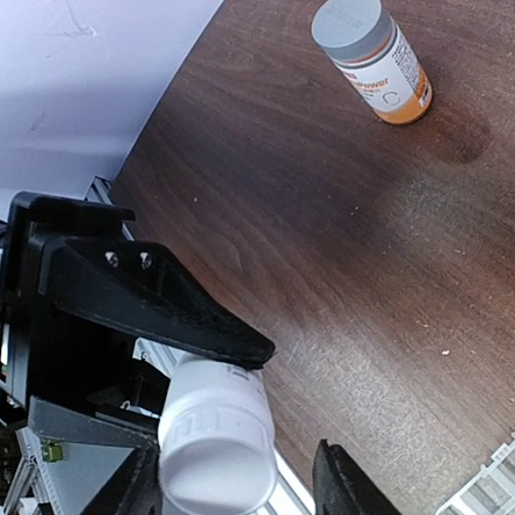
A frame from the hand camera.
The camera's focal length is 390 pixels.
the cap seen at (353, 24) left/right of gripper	right
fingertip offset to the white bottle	left: 5 mm; up: 15 mm; back: 0 mm
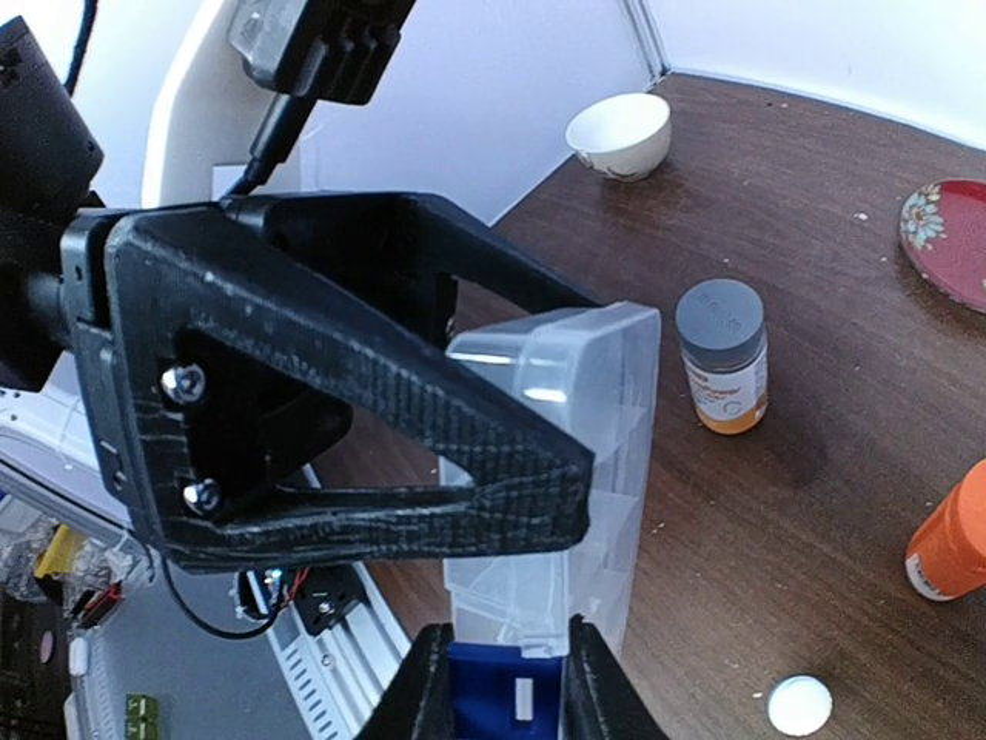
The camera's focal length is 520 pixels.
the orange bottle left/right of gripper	right
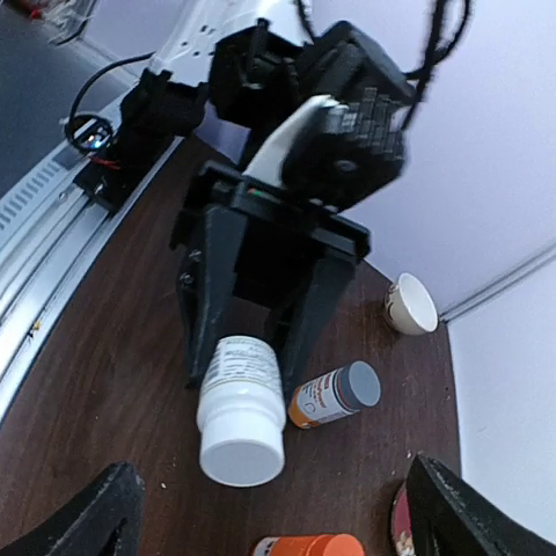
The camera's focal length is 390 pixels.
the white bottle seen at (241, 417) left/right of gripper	left
